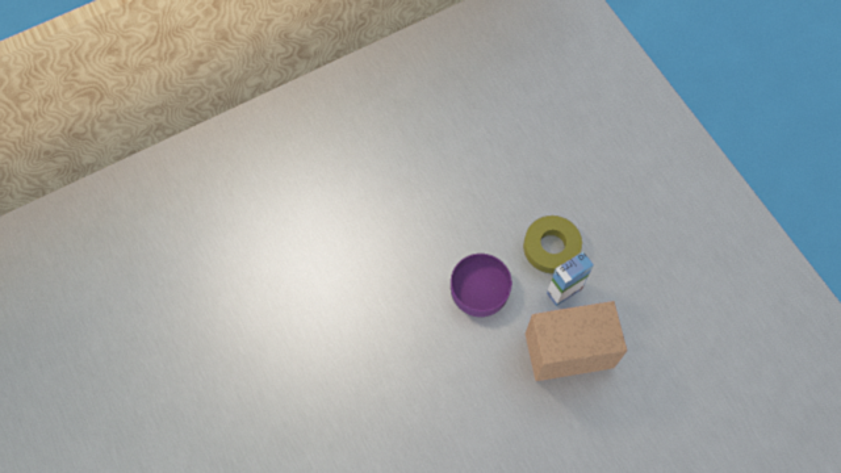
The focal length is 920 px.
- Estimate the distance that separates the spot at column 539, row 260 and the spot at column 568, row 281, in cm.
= 8.4
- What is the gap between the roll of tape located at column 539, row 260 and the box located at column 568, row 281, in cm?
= 1.1
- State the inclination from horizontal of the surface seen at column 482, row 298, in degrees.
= 0
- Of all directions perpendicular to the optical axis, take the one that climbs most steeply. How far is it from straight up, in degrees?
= 67
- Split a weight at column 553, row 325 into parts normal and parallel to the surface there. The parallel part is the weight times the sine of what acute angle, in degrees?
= 0
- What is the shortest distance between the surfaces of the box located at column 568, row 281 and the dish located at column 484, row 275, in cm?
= 4.4
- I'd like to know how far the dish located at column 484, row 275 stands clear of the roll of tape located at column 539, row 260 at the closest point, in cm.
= 3.4
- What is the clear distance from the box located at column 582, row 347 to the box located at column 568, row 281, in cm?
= 2.8
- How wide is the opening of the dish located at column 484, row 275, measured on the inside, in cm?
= 7.1
